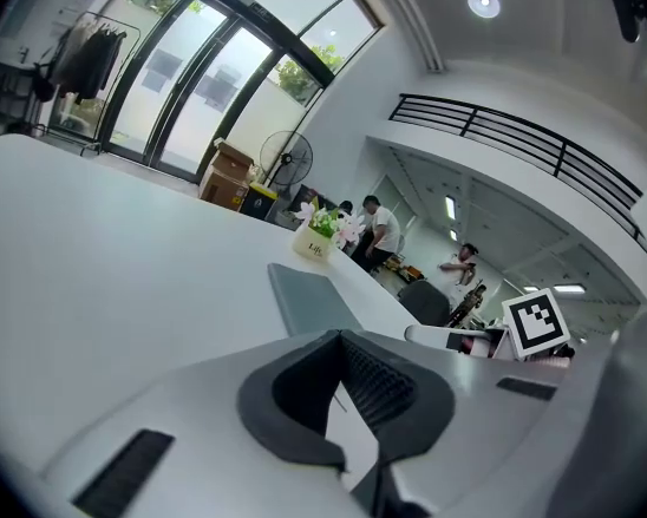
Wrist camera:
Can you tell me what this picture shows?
A tilted wide-angle view past a dark gripper shows a white table with a potted flower arrangement and a flat grey item, with people, a standing fan, cardboard boxes and tall glass doors in the bright room behind.
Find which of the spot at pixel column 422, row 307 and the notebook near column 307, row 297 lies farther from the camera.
the spot at pixel column 422, row 307
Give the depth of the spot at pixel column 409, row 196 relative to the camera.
478 cm
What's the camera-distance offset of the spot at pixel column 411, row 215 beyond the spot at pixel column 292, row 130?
300 cm
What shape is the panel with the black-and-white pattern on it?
Square
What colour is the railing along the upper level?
Black
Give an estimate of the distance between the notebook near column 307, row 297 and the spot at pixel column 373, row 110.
375 cm
